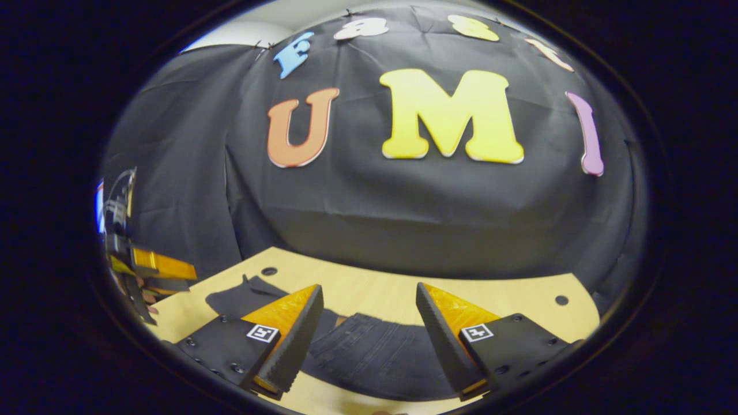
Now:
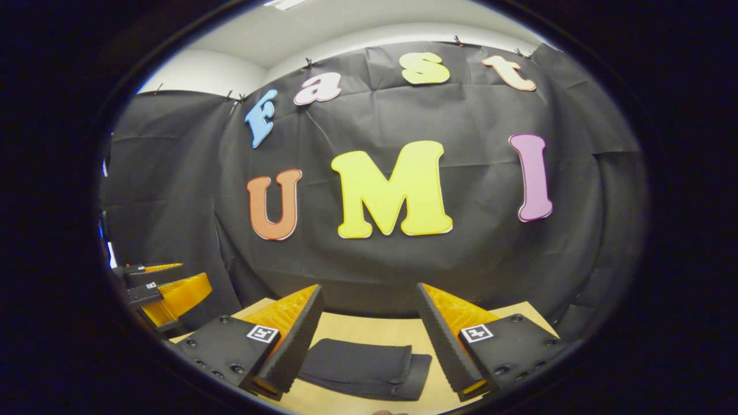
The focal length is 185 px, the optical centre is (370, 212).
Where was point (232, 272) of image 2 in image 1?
[236, 215]
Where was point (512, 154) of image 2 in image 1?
[570, 107]
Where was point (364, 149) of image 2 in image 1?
[420, 68]
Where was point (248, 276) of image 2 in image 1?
[254, 219]
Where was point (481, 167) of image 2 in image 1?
[544, 109]
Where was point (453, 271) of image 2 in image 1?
[519, 215]
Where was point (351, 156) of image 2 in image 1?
[405, 72]
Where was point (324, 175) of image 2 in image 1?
[368, 92]
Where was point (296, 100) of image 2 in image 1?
[337, 36]
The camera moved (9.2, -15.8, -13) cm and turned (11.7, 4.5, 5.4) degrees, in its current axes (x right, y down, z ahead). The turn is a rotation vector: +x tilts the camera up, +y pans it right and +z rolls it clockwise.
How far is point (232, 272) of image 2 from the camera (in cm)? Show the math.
In image 1: (236, 215)
Lens distortion: too large to triangulate
Depth by eye ≈ 73.9 cm
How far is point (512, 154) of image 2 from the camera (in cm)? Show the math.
In image 1: (570, 107)
Lens distortion: too large to triangulate
Depth by eye ≈ 43.2 cm
